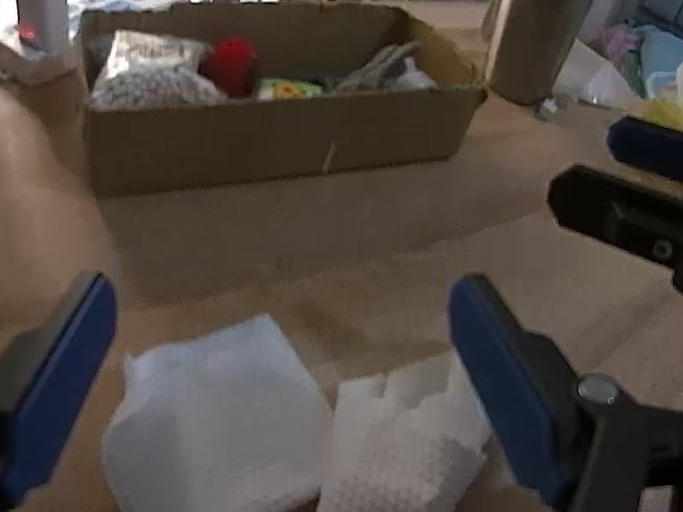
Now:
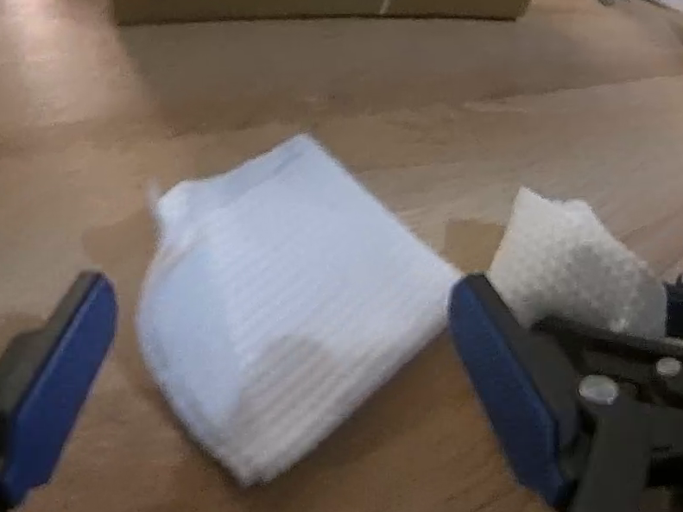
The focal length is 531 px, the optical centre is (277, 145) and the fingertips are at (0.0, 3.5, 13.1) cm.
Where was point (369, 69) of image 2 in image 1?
[310, 231]
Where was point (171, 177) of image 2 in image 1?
[142, 344]
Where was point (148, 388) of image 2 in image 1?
[108, 505]
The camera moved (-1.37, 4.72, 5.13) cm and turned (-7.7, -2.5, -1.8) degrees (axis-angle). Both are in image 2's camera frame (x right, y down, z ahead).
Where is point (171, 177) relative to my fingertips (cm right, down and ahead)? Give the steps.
Match in image 1: (142, 344)
Lens distortion: too large to triangulate
Estimated depth ~ 19.1 cm
Right of the camera = (x - centre x) * depth / focal length = (171 - 277) * 19.1 / 531 = -3.8 cm
Down from the camera = (y - centre y) * depth / focal length = (177 - 145) * 19.1 / 531 = 1.2 cm
From the fingertips = (right, down, depth) - fingertips = (-3.8, 1.2, 19.1) - (0.0, 3.5, 13.1) = (-3.8, -2.3, 6.0) cm
Is that point where the fingertips would close? no
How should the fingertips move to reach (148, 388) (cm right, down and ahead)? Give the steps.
Match in image 1: (108, 505)
Lens distortion: too large to triangulate
Estimated depth ~ 13.5 cm
Right of the camera ~ -3.6 cm
Down from the camera ~ 6.8 cm
From the fingertips = (right, down, depth) - fingertips = (-3.6, 6.8, 13.5) - (0.0, 3.5, 13.1) = (-3.6, 3.3, 0.4) cm
Is that point where the fingertips would close? no
